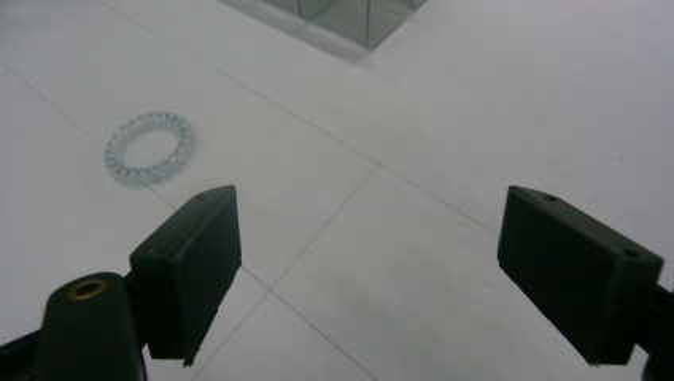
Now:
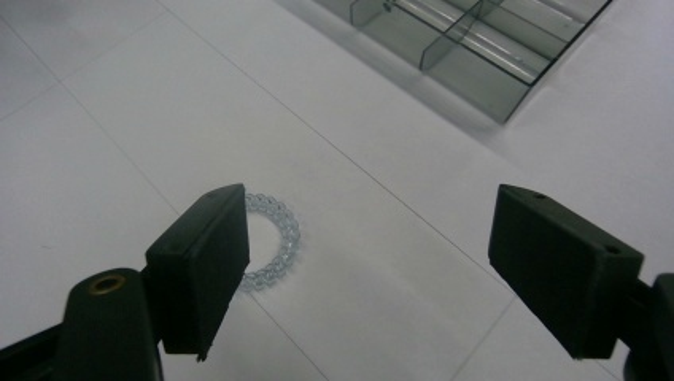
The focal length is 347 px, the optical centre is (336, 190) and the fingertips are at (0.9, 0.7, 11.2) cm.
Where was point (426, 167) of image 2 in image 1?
[307, 84]
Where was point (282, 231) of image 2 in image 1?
[180, 135]
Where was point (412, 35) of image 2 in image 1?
out of view
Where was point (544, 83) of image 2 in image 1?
[407, 20]
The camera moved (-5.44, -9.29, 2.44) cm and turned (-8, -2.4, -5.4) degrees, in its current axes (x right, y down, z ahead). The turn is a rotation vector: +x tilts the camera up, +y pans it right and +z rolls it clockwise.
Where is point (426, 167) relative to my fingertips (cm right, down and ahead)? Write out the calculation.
Match in image 1: (307, 84)
Lens distortion: small
Corrected for the turn = (307, 84) rotated by (8, 2.4, 5.4) degrees = (333, 27)
Shift in y = 27 − 167 = -140 px
Pixels from centre = 27 − 190 = -163 px
Depth = (focal length × move down − pixels from centre × move ahead) / shift = (347 × (-9.29) − (-163) × 2.44) / (-140) = (-3223.63 − (-397.72)) / (-140) = -2825.91 / (-140) = 20.2 cm
Right of the camera = (x − centre x) × depth / focal length = (426 − 336) × 20.2 / 347 = 5.2 cm
Down from the camera = (y − centre y) × depth / focal length = (167 − 190) × 20.2 / 347 = -1.3 cm
From the fingertips = (right, down, depth) − fingertips = (5.2, -1.3, 20.2) − (0.9, 0.7, 11.2) = (4.3, -2.0, 9.0) cm
Between the fingers? no
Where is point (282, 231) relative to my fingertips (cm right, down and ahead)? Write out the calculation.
Match in image 1: (180, 135)
Lens distortion: small
Corrected for the turn = (180, 135) rotated by (8, 2.4, 5.4) degrees = (200, 71)
Shift in y = 71 − 231 = -160 px
Pixels from centre = 71 − 190 = -119 px
Depth = (focal length × move down − pixels from centre × move ahead) / shift = (347 × (-9.29) − (-119) × 2.44) / (-160) = (-3223.63 − (-290.36)) / (-160) = -2933.27 / (-160) = 18.3 cm
Right of the camera = (x − centre x) × depth / focal length = (282 − 336) × 18.3 / 347 = -2.8 cm
Down from the camera = (y − centre y) × depth / focal length = (231 − 190) × 18.3 / 347 = 2.2 cm
From the fingertips = (right, down, depth) − fingertips = (-2.8, 2.2, 18.3) − (0.9, 0.7, 11.2) = (-3.7, 1.5, 7.1) cm
Between the fingers? no
